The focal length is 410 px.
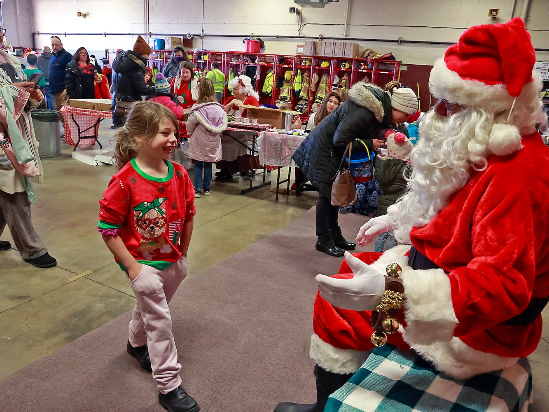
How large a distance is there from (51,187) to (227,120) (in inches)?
95.4

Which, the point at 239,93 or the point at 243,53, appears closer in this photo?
the point at 239,93

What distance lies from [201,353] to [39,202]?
3.37 meters

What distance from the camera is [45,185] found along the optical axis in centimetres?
522

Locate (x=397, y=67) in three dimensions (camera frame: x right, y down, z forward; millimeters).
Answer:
(2924, -3302, 9872)

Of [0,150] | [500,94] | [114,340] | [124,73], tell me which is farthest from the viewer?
[124,73]

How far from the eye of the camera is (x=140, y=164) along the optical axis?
1.76m

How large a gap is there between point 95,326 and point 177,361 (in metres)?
0.68

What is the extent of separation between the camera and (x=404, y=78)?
33.4 ft

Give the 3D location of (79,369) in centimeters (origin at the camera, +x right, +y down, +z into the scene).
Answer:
(-96, 80, 202)

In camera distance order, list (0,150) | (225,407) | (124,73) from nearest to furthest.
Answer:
(225,407) < (0,150) < (124,73)

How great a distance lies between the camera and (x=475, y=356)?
1.10m

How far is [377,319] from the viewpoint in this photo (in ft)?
3.40

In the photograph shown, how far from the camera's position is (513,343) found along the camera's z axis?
112 cm

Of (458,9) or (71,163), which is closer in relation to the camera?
(71,163)

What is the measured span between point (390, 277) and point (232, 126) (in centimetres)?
503

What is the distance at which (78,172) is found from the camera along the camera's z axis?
19.8 feet

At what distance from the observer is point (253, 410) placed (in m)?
1.85

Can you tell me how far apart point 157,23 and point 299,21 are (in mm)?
4897

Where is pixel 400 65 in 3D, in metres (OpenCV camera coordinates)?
(3.02, -3.38, 9.95)

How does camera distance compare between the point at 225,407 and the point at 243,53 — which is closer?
the point at 225,407

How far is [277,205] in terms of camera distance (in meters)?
5.25

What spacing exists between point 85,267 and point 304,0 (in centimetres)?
786
